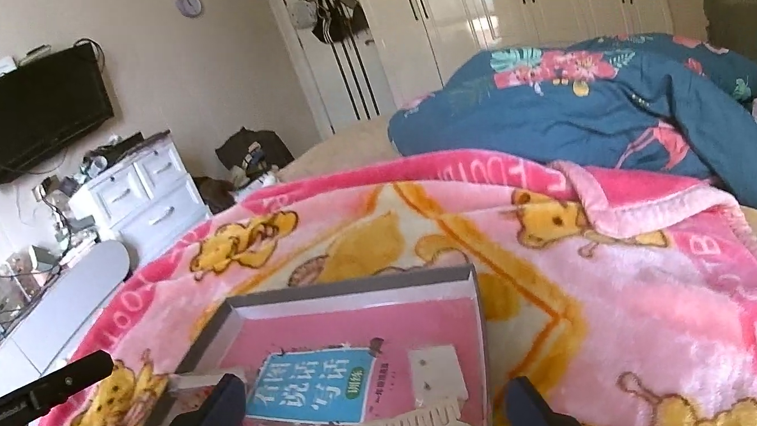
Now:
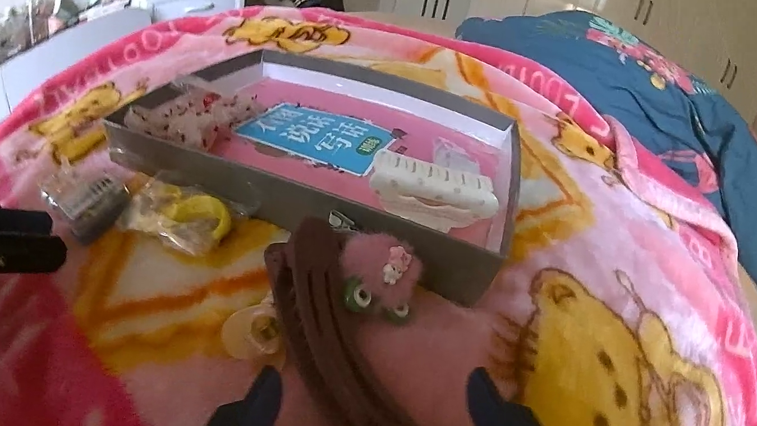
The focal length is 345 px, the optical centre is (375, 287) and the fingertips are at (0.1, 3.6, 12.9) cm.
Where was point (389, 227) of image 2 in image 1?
out of view
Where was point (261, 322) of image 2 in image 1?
out of view
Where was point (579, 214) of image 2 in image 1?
[569, 331]
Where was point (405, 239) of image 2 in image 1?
out of view
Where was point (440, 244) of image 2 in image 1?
out of view
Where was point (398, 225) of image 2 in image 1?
out of view
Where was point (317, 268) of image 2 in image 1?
out of view
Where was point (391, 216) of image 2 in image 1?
out of view
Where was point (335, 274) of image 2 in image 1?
out of view
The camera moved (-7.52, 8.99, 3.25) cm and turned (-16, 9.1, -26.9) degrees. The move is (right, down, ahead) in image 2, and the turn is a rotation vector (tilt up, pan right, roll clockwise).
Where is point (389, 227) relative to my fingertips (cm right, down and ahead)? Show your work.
Match in image 1: out of view, so can't triangulate
Depth by eye ≈ 16.1 cm
Right of the camera = (x - centre x) · depth / focal length = (389 - 375) · 16.1 / 345 = 0.7 cm
Down from the camera = (y - centre y) · depth / focal length = (227 - 287) · 16.1 / 345 = -2.8 cm
Offset = (right, down, depth) - fingertips = (0.7, -2.8, 16.1) - (0.1, 3.6, 12.9) = (0.6, -6.4, 3.2) cm
If I closed now, would that point be between the fingertips? no
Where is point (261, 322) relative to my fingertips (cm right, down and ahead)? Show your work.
Match in image 1: out of view, so can't triangulate
Depth by eye ≈ 13.5 cm
Right of the camera = (x - centre x) · depth / focal length = (261 - 375) · 13.5 / 345 = -4.5 cm
Down from the camera = (y - centre y) · depth / focal length = (322 - 287) · 13.5 / 345 = 1.4 cm
Offset = (right, down, depth) - fingertips = (-4.5, 1.4, 13.5) - (0.1, 3.6, 12.9) = (-4.6, -2.2, 0.6) cm
If I closed now, would that point be between the fingertips? no
